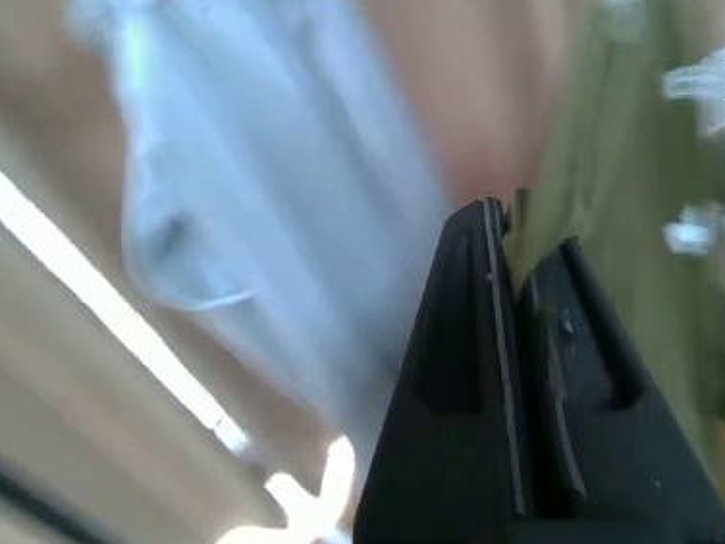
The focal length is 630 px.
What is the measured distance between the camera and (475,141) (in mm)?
958

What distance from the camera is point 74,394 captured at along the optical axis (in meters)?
0.800

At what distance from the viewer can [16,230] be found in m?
0.678

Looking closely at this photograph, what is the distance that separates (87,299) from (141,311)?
6.3 centimetres

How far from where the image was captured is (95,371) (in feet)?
2.613

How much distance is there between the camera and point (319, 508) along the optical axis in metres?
1.116

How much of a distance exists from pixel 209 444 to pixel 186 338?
18.0 cm

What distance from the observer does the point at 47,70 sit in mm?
623

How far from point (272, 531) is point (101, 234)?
0.603 meters

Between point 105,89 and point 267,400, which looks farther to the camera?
point 267,400

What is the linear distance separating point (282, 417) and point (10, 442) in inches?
14.43

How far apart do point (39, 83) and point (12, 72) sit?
2.2 centimetres

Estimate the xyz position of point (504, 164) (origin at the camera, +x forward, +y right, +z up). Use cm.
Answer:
(102.1, 23.5, 17.8)

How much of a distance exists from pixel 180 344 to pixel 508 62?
613mm

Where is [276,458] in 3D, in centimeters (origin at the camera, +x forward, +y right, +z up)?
(104.8, -13.3, -29.7)

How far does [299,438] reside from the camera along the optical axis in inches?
41.93

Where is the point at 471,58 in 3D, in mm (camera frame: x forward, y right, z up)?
(885, 157, 307)

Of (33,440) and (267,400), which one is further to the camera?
(267,400)

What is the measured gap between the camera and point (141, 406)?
85.1 centimetres

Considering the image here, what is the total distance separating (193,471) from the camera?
94.4 centimetres
